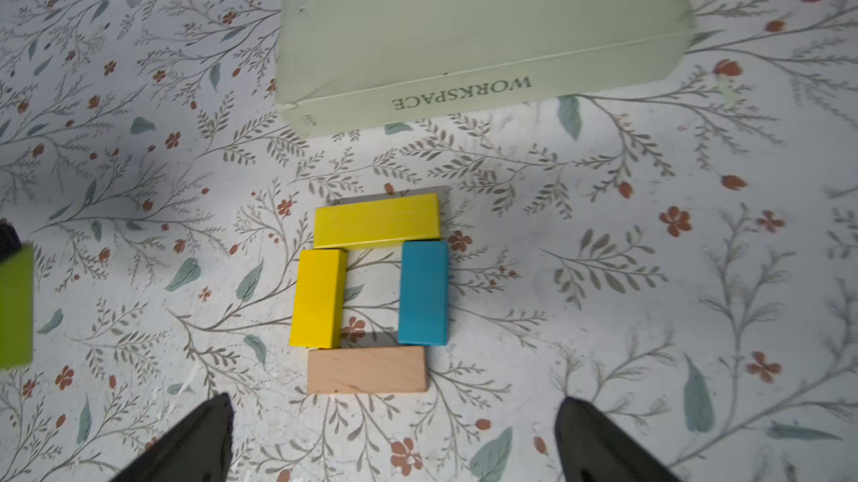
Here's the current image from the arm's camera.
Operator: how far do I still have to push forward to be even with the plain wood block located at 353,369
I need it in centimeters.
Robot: ~9.1 cm
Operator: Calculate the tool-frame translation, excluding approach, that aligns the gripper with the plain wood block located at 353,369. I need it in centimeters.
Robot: Left by 2.9 cm / down by 8.4 cm
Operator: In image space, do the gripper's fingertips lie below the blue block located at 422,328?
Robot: Yes
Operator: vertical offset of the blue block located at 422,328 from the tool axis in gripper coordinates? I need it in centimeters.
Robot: Down by 6.2 cm
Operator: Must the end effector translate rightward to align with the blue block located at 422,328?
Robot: Yes
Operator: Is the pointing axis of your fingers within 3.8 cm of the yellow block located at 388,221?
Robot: Yes
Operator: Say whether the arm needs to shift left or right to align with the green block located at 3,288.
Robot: Left
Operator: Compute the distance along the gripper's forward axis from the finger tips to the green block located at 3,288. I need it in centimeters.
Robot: ~7.1 cm
